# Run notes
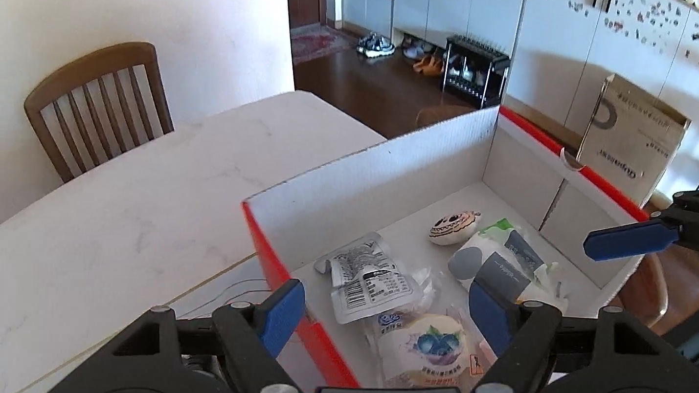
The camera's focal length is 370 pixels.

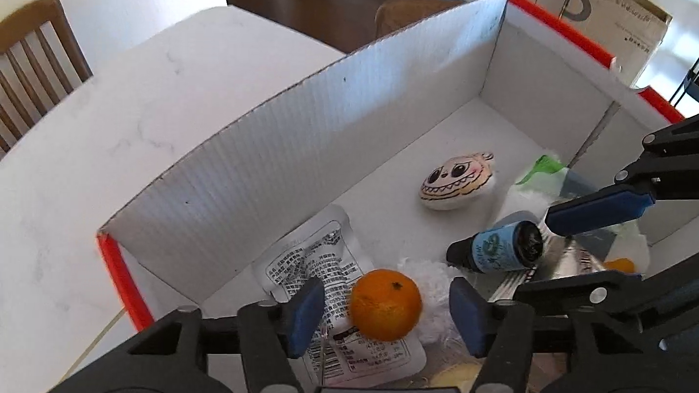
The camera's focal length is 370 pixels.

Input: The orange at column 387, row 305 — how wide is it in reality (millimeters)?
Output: 35 mm.
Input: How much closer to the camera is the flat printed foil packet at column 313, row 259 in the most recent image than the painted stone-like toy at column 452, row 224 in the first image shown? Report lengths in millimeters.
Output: 138 mm.
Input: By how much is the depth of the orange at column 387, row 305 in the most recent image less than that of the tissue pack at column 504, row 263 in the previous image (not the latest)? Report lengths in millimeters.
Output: 136 mm.
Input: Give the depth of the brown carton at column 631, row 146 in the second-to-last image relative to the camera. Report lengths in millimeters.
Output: 1381 mm.
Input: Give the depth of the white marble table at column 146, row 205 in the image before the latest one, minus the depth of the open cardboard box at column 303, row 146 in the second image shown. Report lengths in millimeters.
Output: 204 mm.
